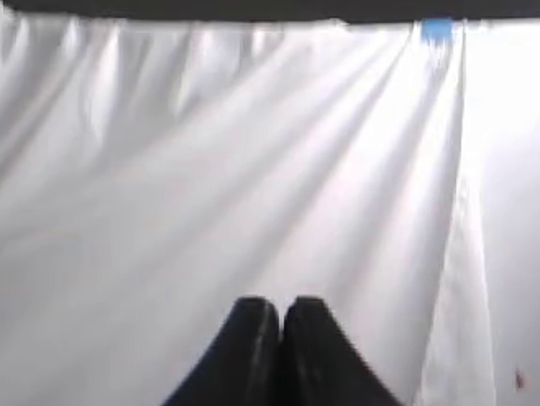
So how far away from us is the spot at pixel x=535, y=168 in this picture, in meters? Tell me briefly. The distance from the camera to the spot at pixel x=535, y=168 is 1.241 meters.
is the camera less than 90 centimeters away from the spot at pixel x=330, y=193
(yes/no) no
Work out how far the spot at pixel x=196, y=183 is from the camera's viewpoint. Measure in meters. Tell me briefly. From the lens, the spot at pixel x=196, y=183 is about 1.299 meters away.
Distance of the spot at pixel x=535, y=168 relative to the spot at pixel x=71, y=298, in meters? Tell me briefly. distance from the spot at pixel x=71, y=298 to the spot at pixel x=535, y=168 is roughly 0.749 meters
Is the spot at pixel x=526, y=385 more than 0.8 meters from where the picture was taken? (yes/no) yes
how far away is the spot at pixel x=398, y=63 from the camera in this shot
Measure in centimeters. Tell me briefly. Seen from the camera, the spot at pixel x=398, y=63 lies at a depth of 130.4 centimeters.
